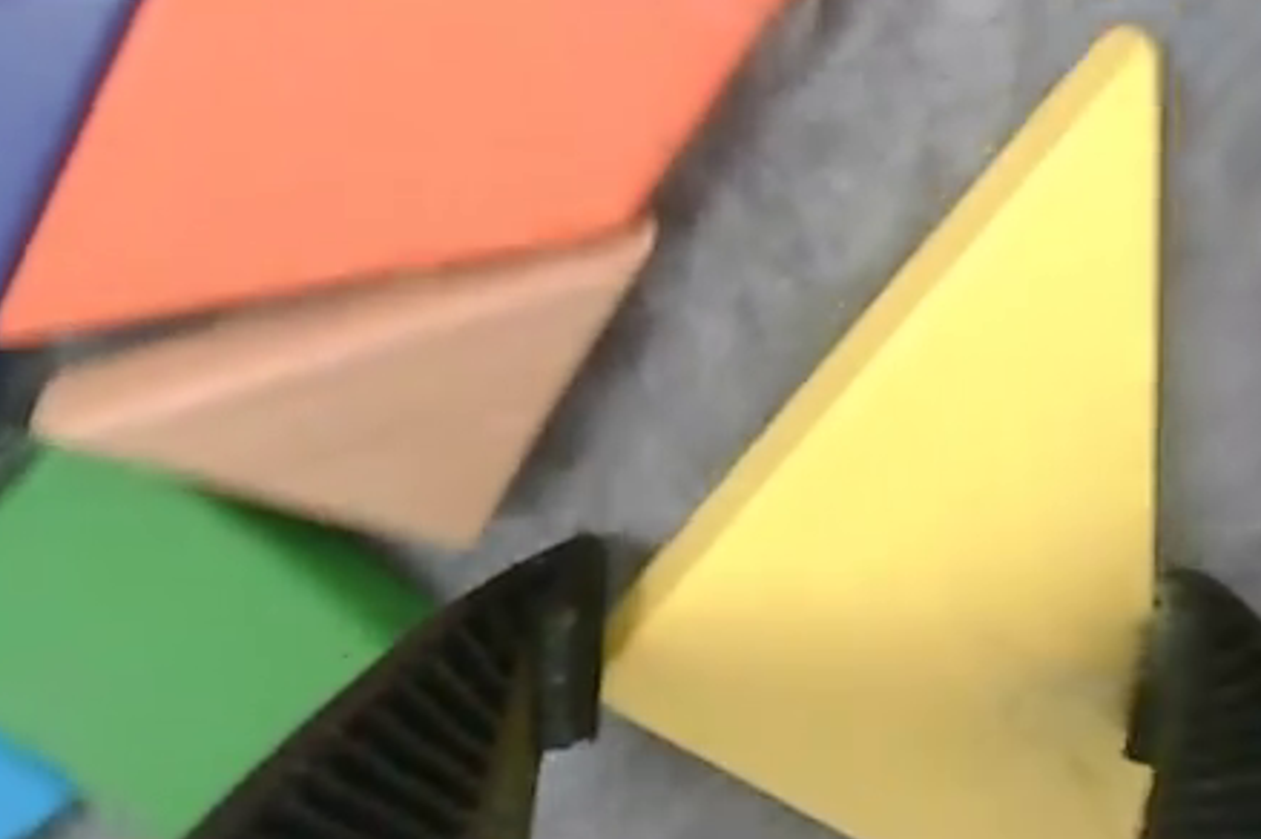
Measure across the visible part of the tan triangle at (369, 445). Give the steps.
Real span ≈ 2.1 cm
Edge pixels: (334, 288), (389, 534)
Span in pixels = √((389 - 334)² + (534 - 288)²) = 252 px
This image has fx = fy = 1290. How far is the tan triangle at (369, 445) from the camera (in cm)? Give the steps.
Depth = focal length × real span / span in pixels = 1290 × 2.1 / 252 = 10.8 cm
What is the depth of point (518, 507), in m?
0.117
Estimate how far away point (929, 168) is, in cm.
10.2
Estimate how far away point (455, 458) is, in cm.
10.7
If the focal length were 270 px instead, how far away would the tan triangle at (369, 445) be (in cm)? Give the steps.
Depth = focal length × real span / span in pixels = 270 × 2.1 / 252 = 2.2 cm
